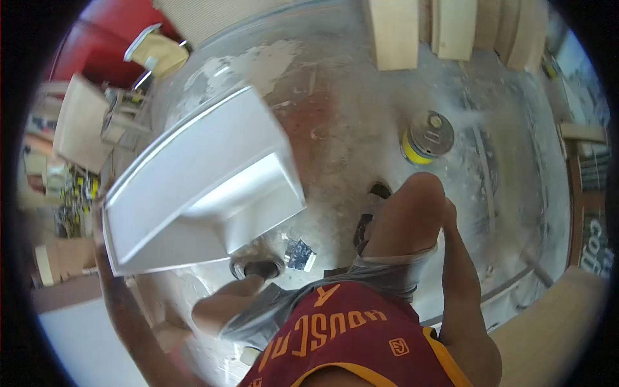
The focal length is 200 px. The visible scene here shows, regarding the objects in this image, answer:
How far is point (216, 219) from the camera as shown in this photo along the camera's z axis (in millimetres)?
648

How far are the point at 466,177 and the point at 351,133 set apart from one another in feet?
1.87

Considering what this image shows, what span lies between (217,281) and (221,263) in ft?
0.42

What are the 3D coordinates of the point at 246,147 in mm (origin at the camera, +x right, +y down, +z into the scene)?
(-99, -74, 247)

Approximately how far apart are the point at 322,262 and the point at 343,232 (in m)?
0.16

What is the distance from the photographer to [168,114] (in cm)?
101.1

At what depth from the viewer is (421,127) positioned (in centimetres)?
56.3

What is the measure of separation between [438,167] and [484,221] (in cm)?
34.1

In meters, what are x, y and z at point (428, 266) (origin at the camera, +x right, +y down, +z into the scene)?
(0.439, 0.259, 0.684)

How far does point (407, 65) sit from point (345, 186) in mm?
648

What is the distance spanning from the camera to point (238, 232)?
72.8 centimetres

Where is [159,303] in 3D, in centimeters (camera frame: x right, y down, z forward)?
(-130.6, 82.0, 104.5)

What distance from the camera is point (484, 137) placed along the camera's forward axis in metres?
0.69

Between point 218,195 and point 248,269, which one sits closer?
point 218,195

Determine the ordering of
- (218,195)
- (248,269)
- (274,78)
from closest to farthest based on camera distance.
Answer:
1. (218,195)
2. (248,269)
3. (274,78)

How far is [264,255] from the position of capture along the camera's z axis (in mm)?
862

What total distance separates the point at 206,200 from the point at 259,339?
0.47 m

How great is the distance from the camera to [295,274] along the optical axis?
0.83 m

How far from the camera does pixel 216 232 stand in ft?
2.16

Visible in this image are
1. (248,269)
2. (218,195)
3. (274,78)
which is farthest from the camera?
(274,78)

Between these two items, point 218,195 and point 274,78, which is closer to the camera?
point 218,195

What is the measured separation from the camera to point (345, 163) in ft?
2.62
